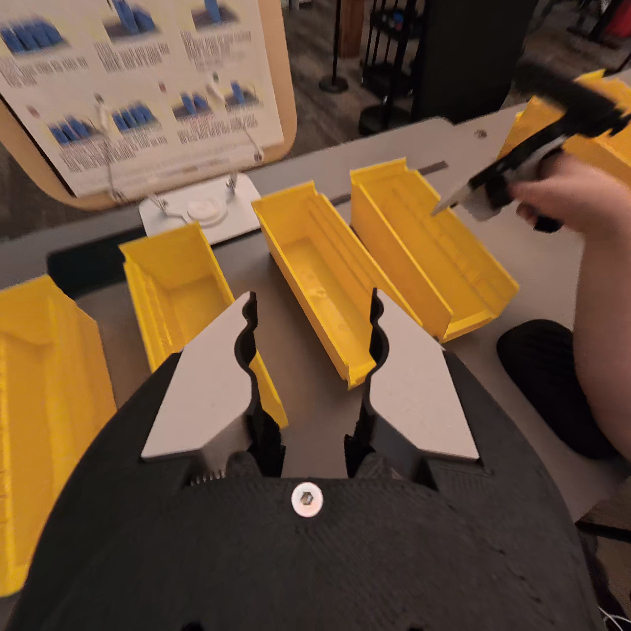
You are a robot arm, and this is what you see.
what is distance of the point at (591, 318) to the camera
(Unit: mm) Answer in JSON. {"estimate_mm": 320}
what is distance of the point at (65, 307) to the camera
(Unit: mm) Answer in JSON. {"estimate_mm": 333}
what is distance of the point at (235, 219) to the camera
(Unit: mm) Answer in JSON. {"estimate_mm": 512}
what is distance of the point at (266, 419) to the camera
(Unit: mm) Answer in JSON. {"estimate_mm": 333}
